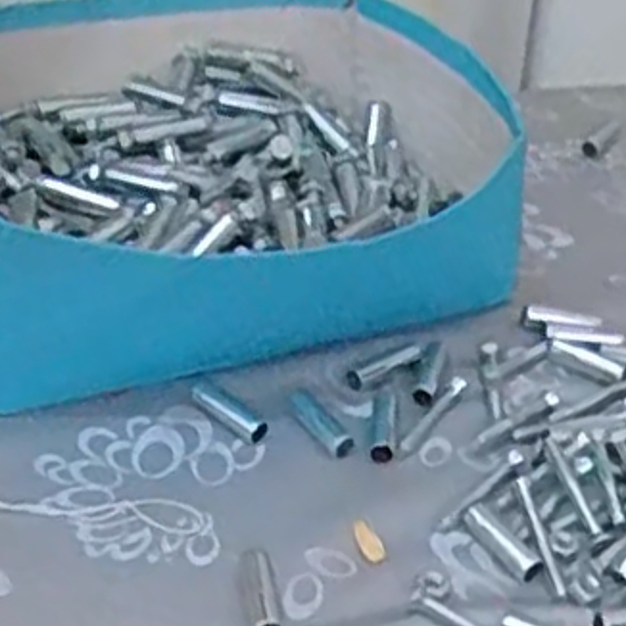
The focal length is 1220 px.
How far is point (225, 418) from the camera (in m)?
0.534
